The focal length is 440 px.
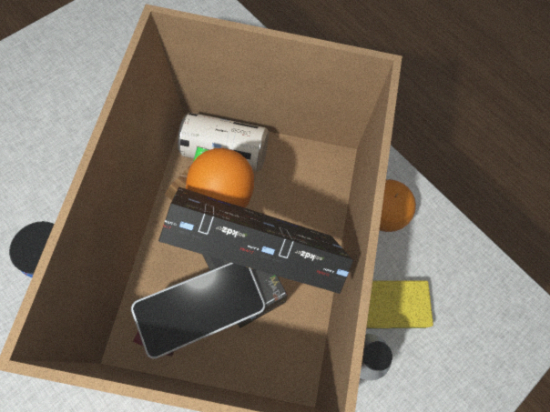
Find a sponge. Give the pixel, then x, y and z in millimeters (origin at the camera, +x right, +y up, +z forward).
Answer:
(400, 305), at (170, -135, 591)

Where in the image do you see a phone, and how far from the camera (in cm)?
(197,308), 52.5 cm

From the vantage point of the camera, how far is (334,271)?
418 millimetres

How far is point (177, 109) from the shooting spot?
0.676 meters

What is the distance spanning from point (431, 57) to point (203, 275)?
1.695m

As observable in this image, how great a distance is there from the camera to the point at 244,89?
613 mm

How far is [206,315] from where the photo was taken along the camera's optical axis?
52.4 cm

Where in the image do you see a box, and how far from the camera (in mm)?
(255, 240), 402 mm

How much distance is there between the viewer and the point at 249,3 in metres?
1.945

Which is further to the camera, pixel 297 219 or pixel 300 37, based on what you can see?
pixel 297 219

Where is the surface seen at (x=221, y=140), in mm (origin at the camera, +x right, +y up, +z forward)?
(-75, 93, 627)

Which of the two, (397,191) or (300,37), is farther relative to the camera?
(397,191)

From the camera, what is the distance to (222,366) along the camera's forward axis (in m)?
0.583

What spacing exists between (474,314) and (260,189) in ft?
1.178

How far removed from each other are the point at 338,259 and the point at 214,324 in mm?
190

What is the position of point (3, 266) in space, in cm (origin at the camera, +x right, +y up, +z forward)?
(-37.3, -8.4, 62.7)

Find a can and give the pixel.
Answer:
[223,137]

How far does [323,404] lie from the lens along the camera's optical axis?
497 mm

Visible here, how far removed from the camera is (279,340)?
1.953 ft

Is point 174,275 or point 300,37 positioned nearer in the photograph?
point 300,37

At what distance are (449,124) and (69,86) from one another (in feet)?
4.812
